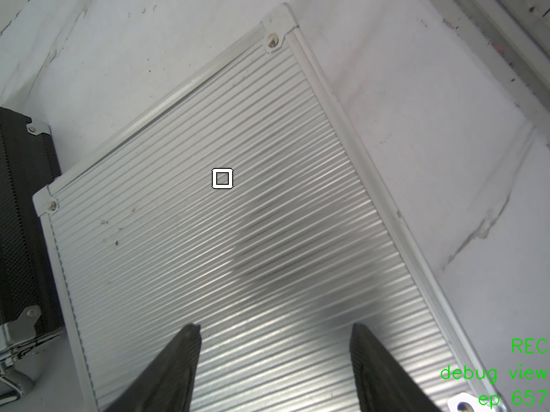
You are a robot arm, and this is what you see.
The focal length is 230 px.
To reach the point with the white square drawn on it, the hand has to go left.
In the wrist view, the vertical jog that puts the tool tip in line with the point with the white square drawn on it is 41 mm up.
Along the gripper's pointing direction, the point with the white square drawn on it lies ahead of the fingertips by 63 mm.
